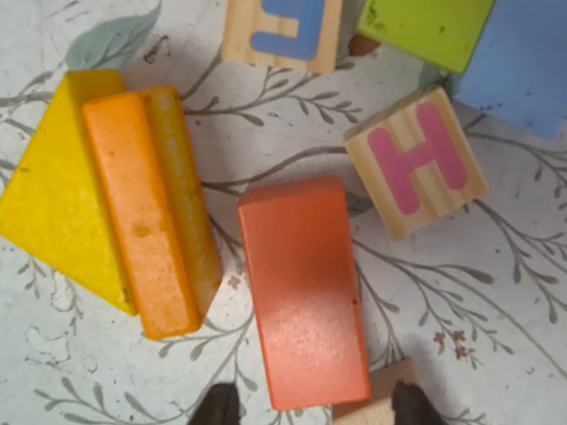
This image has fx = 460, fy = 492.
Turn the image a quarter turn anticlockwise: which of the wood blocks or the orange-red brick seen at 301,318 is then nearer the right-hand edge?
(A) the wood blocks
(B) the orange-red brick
(B) the orange-red brick
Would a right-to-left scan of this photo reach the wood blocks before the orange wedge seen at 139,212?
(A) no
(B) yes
(B) yes
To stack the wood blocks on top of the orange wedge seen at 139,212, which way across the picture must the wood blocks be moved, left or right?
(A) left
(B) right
(A) left
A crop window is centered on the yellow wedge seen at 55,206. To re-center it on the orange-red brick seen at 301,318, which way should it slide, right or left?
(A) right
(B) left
(A) right
